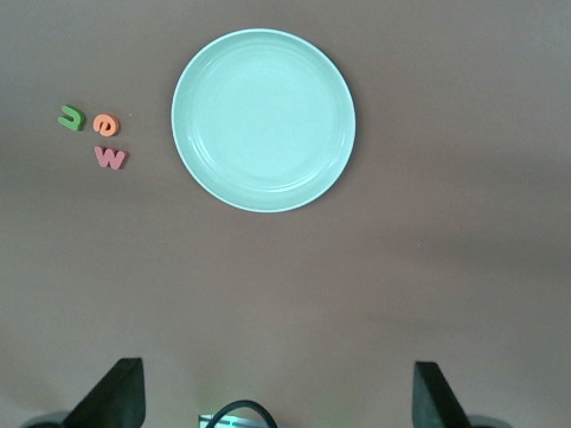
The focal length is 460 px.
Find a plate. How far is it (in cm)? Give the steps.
Position in the image: (264, 113)
Endpoints: (172, 120), (354, 120)
Size in the image = 354 - 172 = 182 px
Real size ≈ 19.7 cm
Depth = focal length · real size / size in the image = 460 · 19.7 / 182 = 49.8 cm
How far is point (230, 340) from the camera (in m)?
0.630
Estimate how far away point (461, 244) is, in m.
0.558
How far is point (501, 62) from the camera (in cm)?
47.9
